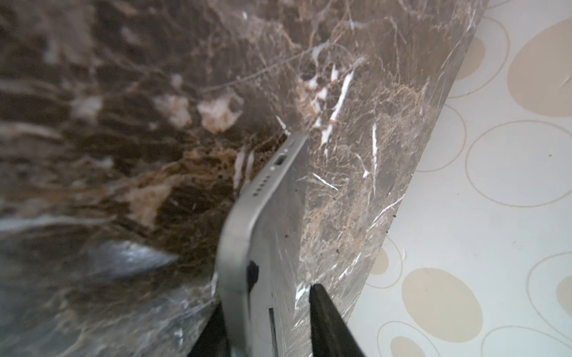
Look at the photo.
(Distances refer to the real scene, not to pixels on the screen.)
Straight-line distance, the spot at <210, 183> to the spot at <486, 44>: 41.8 cm.
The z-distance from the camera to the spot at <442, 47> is 20.1 cm.
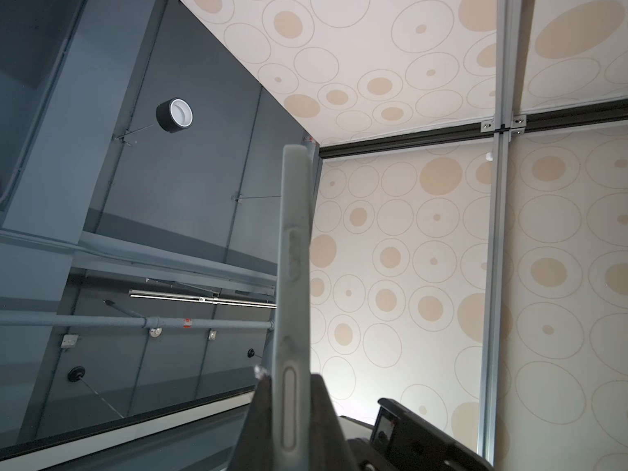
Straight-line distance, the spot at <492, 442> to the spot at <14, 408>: 205.4 cm.
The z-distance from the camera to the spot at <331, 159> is 97.6 cm.
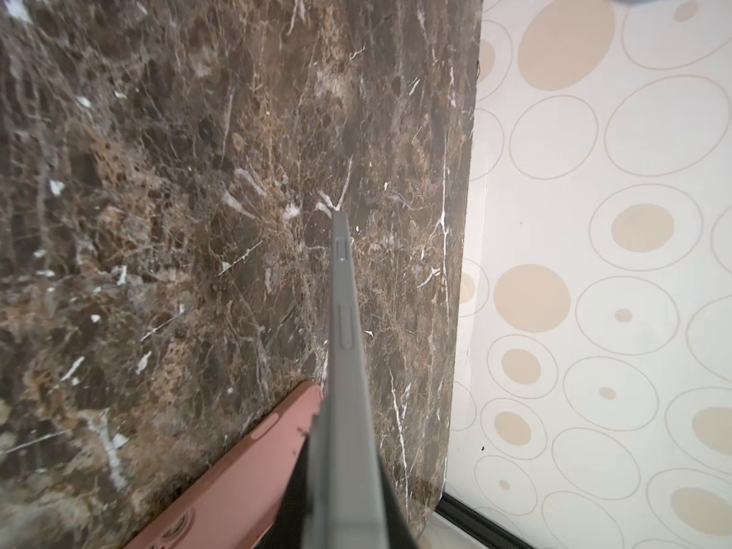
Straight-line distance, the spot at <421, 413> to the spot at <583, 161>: 39.7 cm.
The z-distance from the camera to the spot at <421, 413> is 45.8 cm.
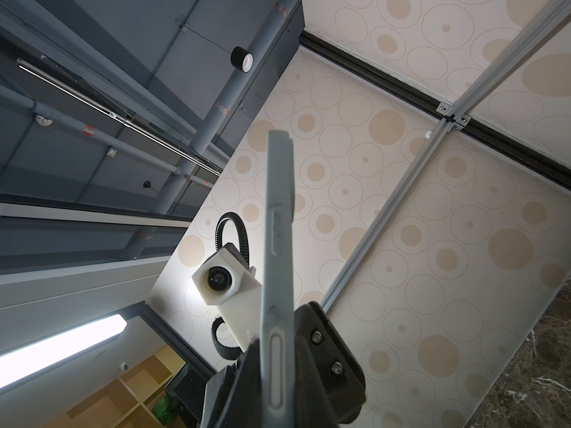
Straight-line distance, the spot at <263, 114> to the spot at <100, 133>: 144.9 cm.
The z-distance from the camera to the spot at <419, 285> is 71.0 cm.
